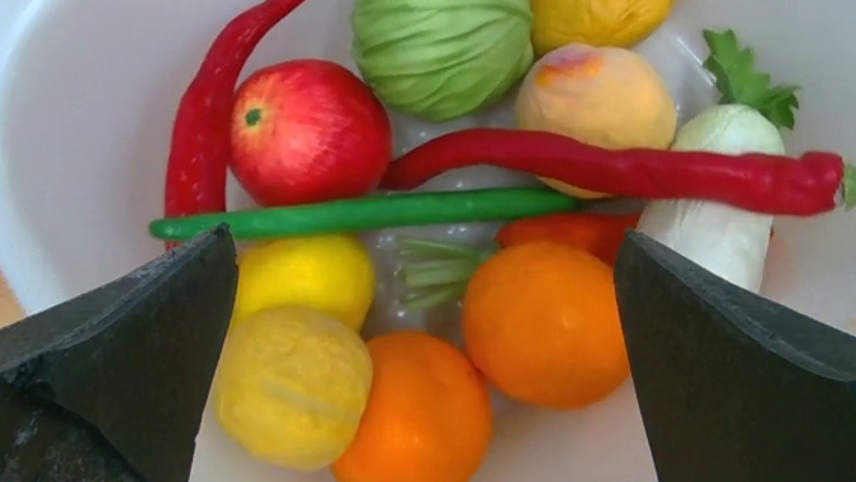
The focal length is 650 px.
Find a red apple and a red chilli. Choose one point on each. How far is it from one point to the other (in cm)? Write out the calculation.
Red apple: at (311, 139), depth ≈ 28.6 cm
Red chilli: at (804, 184), depth ≈ 24.5 cm
Gap across the image ≈ 19.5 cm
Depth gap = 28.6 − 24.5 = 4.1 cm
Distance = √(gap across the image² + depth gap²) = √(19.5² + 4.1²) = 19.9 cm
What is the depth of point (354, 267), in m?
0.293
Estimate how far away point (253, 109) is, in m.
0.294
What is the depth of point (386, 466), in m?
0.252
